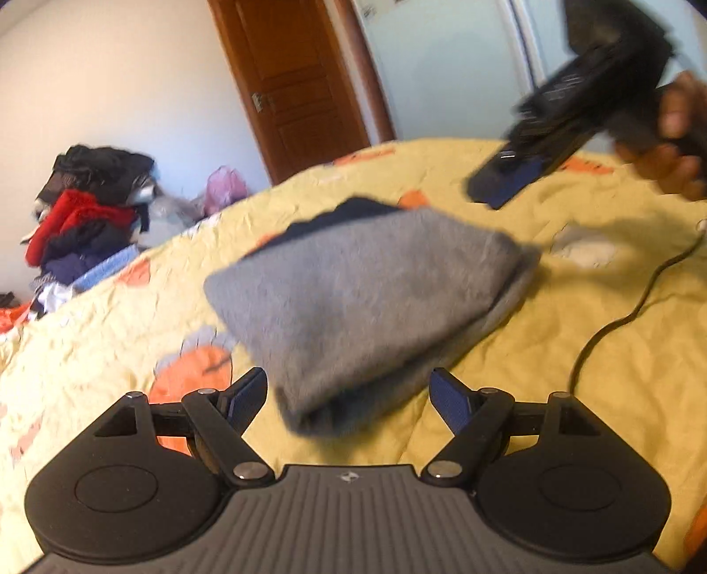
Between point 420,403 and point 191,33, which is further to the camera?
point 191,33

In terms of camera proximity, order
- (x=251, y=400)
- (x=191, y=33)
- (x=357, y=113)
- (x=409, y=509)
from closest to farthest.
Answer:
(x=409, y=509) → (x=251, y=400) → (x=191, y=33) → (x=357, y=113)

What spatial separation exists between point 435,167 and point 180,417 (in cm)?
65.7

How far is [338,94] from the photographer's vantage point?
8.305ft

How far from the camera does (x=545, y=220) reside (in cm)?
35.5

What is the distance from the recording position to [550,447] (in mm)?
61

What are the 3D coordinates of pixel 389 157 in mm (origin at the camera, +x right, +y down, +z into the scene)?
(113, -364, 796)

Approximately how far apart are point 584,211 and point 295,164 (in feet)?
8.269

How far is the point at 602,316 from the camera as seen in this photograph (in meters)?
0.224

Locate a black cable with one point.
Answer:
(625,320)

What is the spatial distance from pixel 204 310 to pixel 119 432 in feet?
1.108

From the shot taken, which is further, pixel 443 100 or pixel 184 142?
pixel 184 142

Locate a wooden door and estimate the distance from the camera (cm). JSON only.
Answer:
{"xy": [301, 80], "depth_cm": 231.6}

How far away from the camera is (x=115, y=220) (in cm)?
145.6

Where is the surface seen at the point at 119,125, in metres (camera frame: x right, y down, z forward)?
(-1.613, -1.245, 1.724)

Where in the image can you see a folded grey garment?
(363,300)

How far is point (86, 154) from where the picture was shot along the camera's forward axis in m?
1.393

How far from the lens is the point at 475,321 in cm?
23.8

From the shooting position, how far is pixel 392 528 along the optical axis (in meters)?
0.046

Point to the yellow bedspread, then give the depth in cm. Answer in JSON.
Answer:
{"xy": [597, 398], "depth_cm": 17.3}

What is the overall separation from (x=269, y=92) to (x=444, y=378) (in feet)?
9.047
